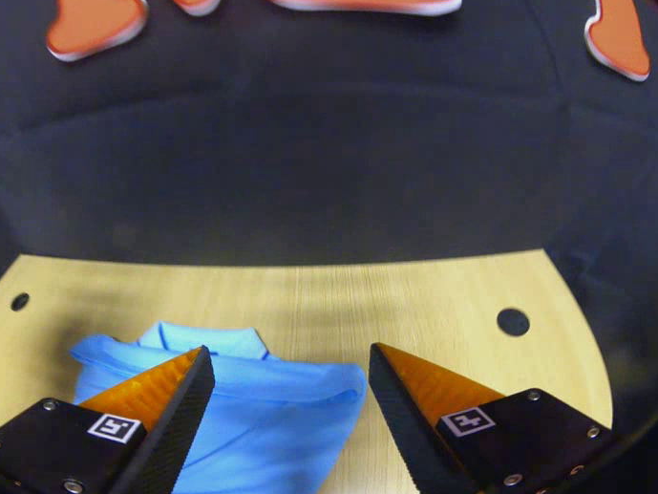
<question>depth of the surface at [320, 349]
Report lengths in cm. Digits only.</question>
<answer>36.7</answer>
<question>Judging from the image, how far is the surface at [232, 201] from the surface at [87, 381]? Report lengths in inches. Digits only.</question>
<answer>14.3</answer>
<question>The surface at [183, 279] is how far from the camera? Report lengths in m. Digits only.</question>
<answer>0.448</answer>
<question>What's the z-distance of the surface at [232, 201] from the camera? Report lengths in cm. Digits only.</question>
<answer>34.7</answer>
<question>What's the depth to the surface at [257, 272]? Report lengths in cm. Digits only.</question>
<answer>46.5</answer>
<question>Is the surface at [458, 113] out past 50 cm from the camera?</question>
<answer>no</answer>
